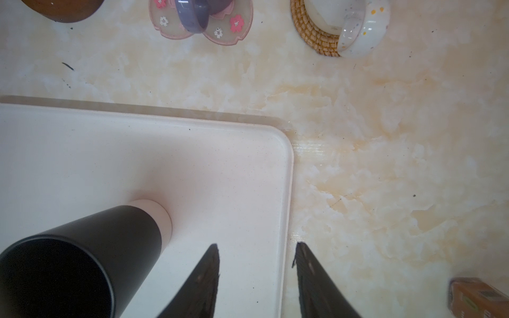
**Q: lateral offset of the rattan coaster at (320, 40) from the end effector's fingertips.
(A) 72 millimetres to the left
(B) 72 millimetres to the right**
B

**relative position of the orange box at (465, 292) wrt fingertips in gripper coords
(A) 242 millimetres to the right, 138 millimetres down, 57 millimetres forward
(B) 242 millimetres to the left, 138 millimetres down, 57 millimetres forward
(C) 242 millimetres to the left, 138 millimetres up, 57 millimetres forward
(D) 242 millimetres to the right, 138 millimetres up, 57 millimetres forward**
A

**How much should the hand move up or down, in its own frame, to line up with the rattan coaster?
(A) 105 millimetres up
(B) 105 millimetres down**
A

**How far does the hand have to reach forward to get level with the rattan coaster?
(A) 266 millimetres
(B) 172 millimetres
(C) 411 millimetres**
B

